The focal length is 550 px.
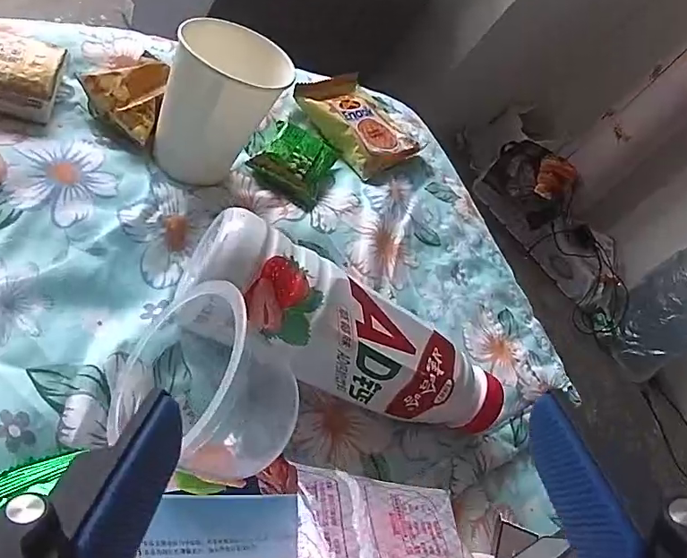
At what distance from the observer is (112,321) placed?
0.829 feet

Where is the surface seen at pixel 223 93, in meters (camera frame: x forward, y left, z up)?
(0.274, 0.063, 0.097)

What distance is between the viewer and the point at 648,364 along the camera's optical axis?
1453 millimetres

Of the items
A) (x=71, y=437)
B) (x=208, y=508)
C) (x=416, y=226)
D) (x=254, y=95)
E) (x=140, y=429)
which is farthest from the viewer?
(x=416, y=226)

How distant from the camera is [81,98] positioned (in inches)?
12.61

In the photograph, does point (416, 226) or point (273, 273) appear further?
point (416, 226)

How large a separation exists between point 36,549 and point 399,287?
324mm

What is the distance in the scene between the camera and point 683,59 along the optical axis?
3.938ft

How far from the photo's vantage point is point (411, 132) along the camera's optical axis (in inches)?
20.23

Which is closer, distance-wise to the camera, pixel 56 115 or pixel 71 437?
pixel 71 437

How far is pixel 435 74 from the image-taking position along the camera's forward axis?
1.36 m

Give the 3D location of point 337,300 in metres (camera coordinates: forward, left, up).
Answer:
(0.266, 0.003, -0.010)

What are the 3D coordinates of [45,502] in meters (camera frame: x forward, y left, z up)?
(0.073, 0.047, -0.035)

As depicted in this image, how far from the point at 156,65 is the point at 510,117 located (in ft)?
4.82

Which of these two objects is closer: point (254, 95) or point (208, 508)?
point (208, 508)

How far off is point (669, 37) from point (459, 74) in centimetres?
74.3

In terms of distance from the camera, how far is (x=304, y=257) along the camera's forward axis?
0.27m

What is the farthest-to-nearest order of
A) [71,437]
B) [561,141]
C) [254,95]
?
1. [561,141]
2. [254,95]
3. [71,437]

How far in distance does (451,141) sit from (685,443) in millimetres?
1251

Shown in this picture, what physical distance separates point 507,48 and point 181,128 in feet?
4.21

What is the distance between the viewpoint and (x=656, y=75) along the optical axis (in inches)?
50.56

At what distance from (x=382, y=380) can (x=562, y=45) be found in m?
1.52

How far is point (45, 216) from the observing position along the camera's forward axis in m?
0.26
